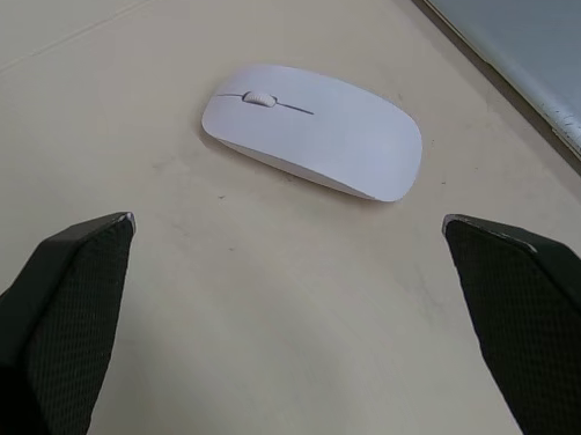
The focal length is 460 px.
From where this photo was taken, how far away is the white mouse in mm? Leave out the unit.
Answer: 218
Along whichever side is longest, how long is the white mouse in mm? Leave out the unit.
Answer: 107
